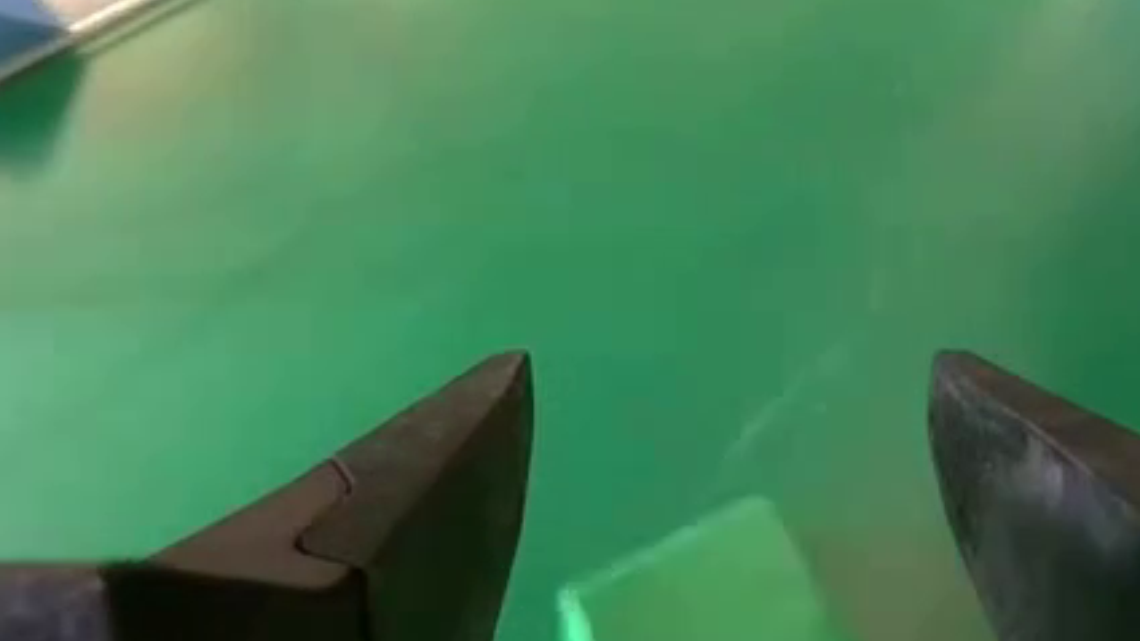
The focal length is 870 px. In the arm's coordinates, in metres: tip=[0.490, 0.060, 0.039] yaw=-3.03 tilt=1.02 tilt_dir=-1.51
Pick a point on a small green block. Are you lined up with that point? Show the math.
Small green block: at (696, 612)
Where the gripper would land if lowered vertically: (702, 519)
Gap right in the picture ~ -0.005 m
Gap up in the picture ~ -0.023 m
Picture right, in the arm's axes = (cos(yaw), sin(yaw)) = (cos(-3.03), sin(-3.03)) = (-0.994, -0.111)
Picture up, in the arm's axes = (-sin(yaw), cos(yaw)) = (0.111, -0.994)
Move = gap right * picture right + gap up * picture up = -0.005 * (-0.994, -0.111) + (-0.023) * (0.111, -0.994) = (0.002, 0.023) m
New position = tip + move = (0.490, 0.060) + (0.002, 0.023) = (0.492, 0.083) m
Distance to move = sqrt(0.002**2 + 0.023**2) = 0.023 m
Lined up (within 0.02 m)? 0.023 >= 0.02, so no
